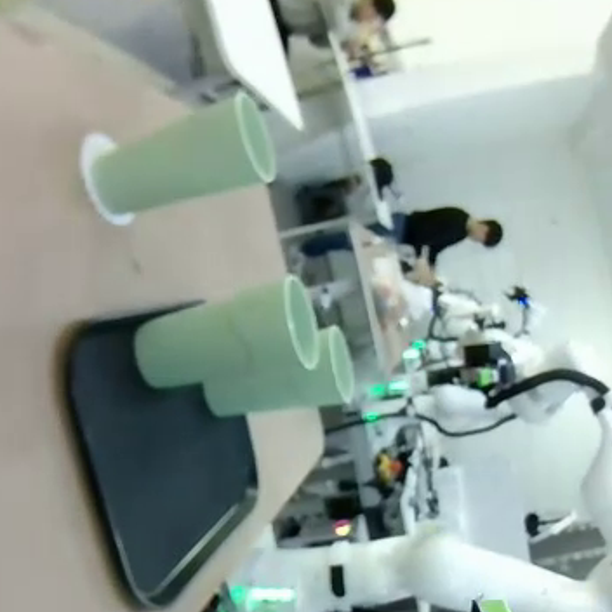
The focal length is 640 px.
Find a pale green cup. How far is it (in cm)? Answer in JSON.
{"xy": [265, 329], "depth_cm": 54.1}
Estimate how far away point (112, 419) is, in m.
0.543
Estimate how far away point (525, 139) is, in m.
4.516
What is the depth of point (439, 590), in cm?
92.9
